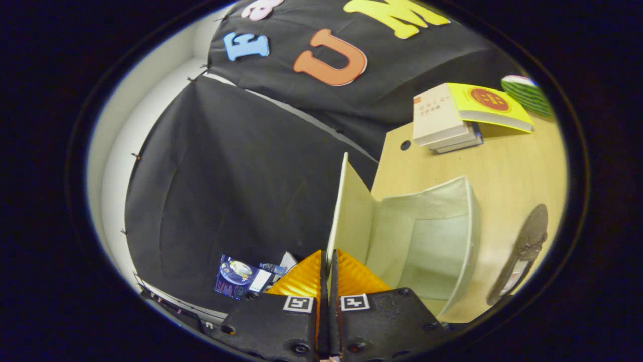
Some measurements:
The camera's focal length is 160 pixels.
### Camera distance of the surface at (x=428, y=265) (m)? Format: JSON
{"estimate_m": 0.311}

### Camera distance of the surface at (x=327, y=141) (m)? Format: JSON
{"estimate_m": 0.983}

### Camera distance of the surface at (x=418, y=161) (m)? Format: JSON
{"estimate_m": 0.537}

### Camera distance of the surface at (x=249, y=147) (m)? Format: JSON
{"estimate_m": 0.831}

### Camera distance of the surface at (x=296, y=139) (m)? Format: JSON
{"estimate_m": 0.917}

